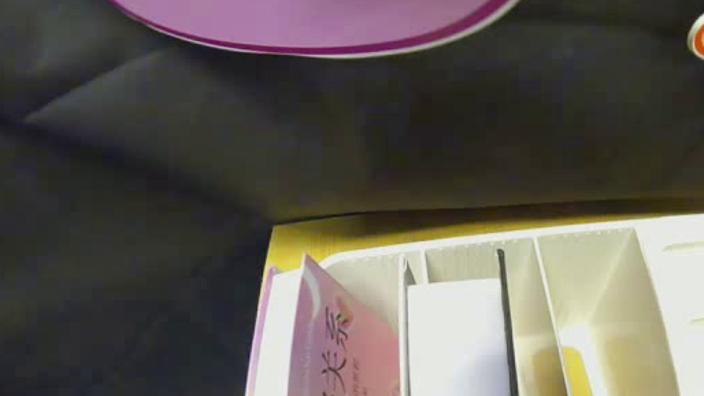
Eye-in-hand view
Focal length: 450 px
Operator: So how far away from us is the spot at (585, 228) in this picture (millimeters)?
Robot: 307
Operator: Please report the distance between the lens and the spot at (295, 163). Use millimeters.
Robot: 425
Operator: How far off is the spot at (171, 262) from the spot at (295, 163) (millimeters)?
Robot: 235
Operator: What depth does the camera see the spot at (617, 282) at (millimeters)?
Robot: 335
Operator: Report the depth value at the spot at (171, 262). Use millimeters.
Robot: 524
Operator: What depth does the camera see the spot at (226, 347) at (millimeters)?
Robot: 628
